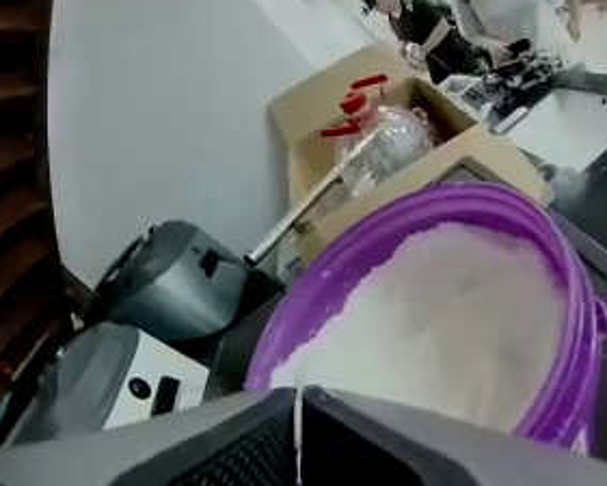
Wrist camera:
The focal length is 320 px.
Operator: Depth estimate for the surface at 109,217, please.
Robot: Close to 150.0 centimetres.
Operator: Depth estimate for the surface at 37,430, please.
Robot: Close to 42.5 centimetres.
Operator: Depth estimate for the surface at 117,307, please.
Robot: Close to 103.6 centimetres.
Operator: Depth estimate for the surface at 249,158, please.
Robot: Close to 141.9 centimetres.
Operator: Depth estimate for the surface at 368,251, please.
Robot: Close to 21.4 centimetres.
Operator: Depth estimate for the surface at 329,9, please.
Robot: Close to 475.8 centimetres.
